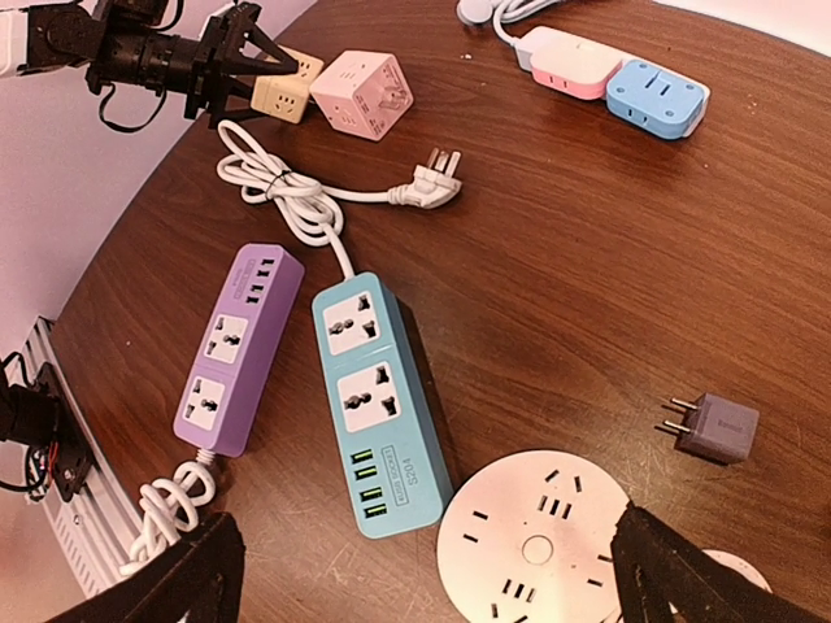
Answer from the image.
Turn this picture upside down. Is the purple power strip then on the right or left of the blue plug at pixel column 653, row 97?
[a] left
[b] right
b
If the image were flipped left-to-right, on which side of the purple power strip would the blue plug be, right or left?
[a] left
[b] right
a
